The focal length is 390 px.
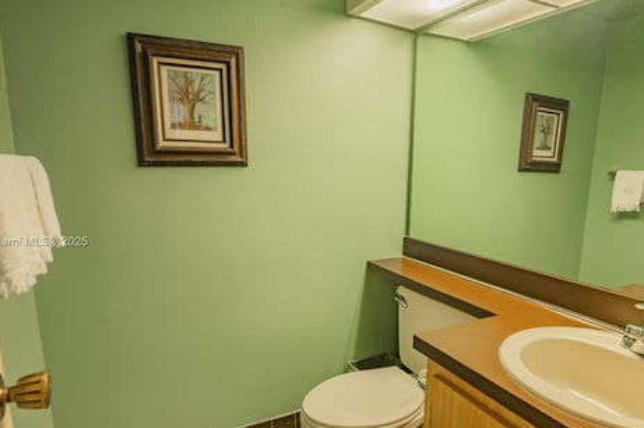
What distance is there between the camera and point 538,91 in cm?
149

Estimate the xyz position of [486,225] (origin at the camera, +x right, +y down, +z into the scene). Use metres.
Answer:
(0.75, 0.06, 1.71)

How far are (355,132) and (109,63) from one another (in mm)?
990

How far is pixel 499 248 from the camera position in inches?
63.1

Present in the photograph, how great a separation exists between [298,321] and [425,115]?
120 cm

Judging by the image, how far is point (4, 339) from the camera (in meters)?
1.14

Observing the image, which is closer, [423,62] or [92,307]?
[92,307]

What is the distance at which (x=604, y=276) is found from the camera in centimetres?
119

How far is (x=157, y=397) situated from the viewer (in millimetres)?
1672

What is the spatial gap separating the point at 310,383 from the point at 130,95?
1.50 meters

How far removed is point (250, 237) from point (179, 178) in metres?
0.37

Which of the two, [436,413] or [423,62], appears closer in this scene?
[436,413]

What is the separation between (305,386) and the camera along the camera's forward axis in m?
1.93

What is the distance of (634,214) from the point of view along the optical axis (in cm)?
113

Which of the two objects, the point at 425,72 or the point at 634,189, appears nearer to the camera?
the point at 634,189

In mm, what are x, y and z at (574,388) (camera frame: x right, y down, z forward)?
(714, 490, 1006)

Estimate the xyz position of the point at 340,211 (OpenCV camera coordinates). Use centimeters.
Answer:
(10, 0, 189)

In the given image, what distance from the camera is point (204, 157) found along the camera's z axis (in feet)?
5.29

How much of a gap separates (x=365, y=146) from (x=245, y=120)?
58 cm

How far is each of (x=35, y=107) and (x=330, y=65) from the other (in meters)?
1.10

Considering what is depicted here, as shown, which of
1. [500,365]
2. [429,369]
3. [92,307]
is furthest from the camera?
[92,307]

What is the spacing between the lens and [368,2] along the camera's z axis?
5.40ft

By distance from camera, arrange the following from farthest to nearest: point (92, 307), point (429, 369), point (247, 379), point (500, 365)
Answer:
point (247, 379)
point (92, 307)
point (429, 369)
point (500, 365)
